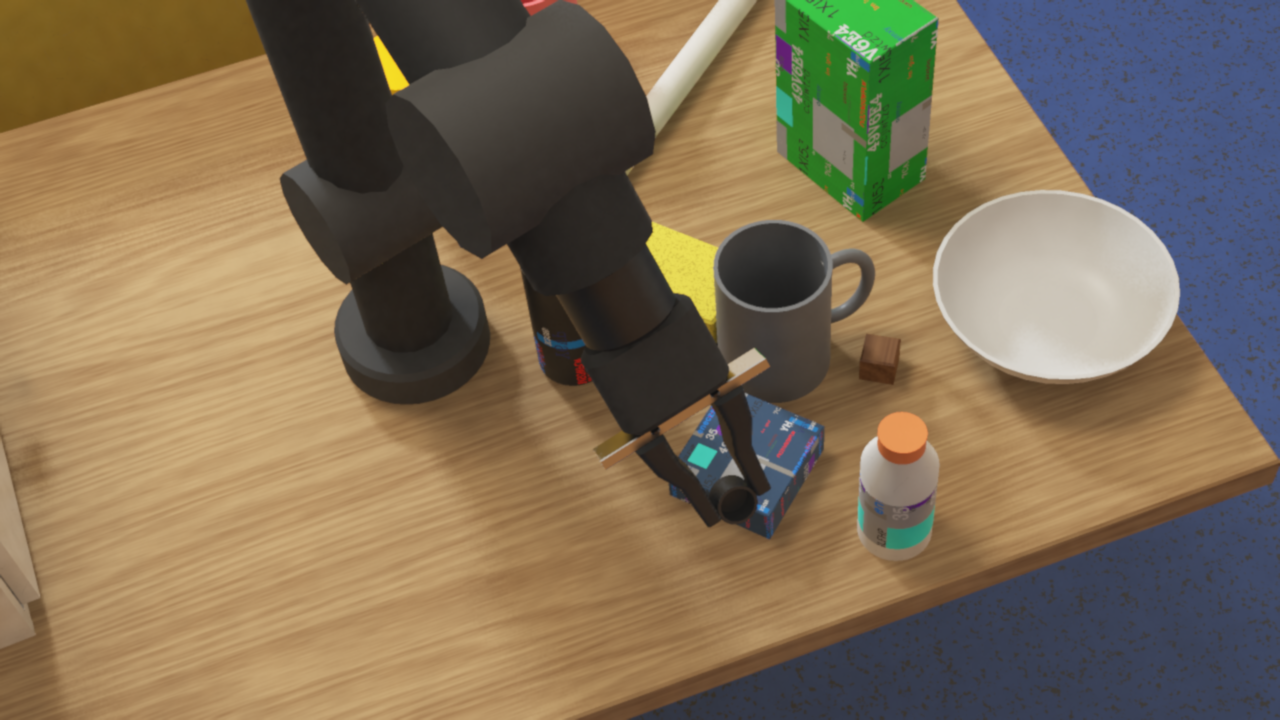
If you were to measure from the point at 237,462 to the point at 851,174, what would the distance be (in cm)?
48.8

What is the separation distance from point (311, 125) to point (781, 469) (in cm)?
37.6

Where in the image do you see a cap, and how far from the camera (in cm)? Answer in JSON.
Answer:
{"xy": [733, 499], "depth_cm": 90.1}

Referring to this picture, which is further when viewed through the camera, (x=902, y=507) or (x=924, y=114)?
(x=924, y=114)

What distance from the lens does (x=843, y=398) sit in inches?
48.86

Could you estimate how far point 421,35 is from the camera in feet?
2.561

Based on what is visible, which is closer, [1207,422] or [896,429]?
[896,429]

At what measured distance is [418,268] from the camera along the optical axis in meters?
1.189

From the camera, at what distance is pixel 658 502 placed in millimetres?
1202

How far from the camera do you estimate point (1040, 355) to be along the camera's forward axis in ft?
4.087

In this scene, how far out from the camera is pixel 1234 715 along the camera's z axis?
195.9cm

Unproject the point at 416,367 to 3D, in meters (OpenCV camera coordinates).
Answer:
(-0.156, 0.005, 1.240)

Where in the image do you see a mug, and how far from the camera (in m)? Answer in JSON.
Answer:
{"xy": [781, 281], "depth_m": 1.254}

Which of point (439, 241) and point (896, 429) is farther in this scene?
point (439, 241)

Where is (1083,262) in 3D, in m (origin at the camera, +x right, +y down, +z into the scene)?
(0.320, -0.070, 1.283)

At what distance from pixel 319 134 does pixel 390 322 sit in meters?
0.179

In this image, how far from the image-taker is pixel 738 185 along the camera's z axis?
1365 millimetres

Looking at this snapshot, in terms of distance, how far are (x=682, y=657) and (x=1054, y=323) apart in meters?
0.366

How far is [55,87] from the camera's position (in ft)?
5.257
